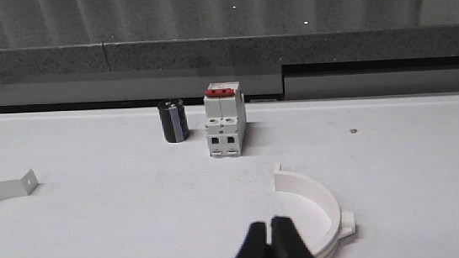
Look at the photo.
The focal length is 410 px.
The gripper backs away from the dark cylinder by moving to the right.
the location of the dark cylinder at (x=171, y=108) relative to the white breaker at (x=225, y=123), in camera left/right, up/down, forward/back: 2.6 inches to the left, 0.7 inches up and 1.4 inches forward
